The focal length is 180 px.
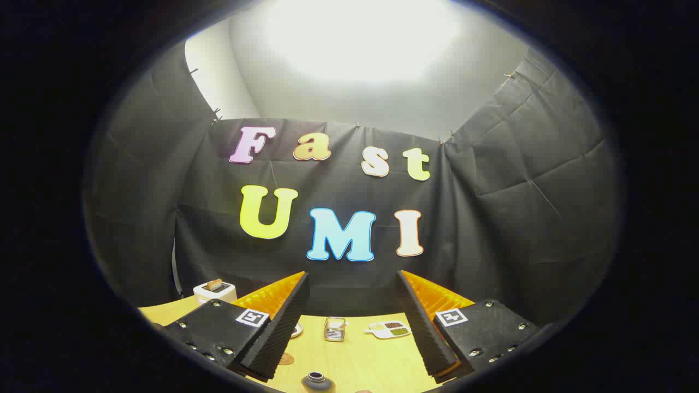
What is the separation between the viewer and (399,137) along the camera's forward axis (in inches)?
45.98

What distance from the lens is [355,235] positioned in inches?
33.93

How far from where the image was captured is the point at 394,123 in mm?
2257

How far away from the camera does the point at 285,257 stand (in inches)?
31.23

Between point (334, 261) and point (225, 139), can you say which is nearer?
point (334, 261)

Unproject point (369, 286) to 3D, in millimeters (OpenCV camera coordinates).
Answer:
(72, 464, 781)

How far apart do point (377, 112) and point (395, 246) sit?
2.110 metres

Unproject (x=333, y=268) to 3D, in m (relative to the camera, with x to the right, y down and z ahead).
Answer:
(-0.101, 0.354, 0.799)

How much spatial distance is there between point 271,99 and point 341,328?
3019 mm

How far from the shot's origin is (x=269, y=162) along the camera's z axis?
0.981 m

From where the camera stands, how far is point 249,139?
103.9cm

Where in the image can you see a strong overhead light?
[360, 38]

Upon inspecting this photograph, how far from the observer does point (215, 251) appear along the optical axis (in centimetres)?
75.0

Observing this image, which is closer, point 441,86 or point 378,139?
point 378,139

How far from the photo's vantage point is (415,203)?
979 millimetres

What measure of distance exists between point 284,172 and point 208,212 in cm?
56.6

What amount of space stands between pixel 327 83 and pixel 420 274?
2490mm

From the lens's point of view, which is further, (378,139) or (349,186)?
(378,139)
